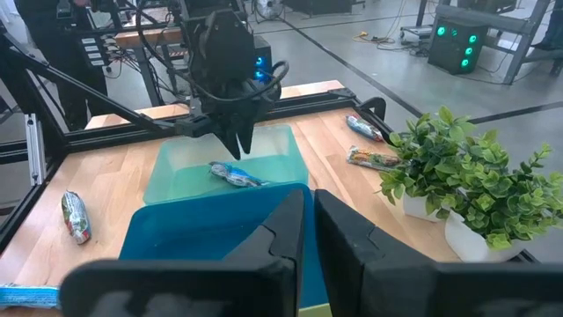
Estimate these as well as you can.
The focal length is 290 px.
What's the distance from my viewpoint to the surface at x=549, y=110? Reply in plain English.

The distance between the lens and the surface at x=549, y=110 is 2.4 m.

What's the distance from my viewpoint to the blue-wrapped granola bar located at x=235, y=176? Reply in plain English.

The distance between the lens and the blue-wrapped granola bar located at x=235, y=176 is 0.5 m.

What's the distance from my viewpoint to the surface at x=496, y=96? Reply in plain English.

The distance between the lens and the surface at x=496, y=96 is 2.6 m.

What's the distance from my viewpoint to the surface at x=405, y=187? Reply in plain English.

The distance between the lens and the surface at x=405, y=187 is 0.4 m.

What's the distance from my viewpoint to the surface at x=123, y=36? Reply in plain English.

The distance between the lens and the surface at x=123, y=36 is 1.7 m.

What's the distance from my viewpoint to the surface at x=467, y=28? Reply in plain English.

The distance between the lens and the surface at x=467, y=28 is 2.9 m.

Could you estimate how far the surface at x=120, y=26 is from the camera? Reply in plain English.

Along the camera's viewing axis, the surface at x=120, y=26 is 1.8 m out.

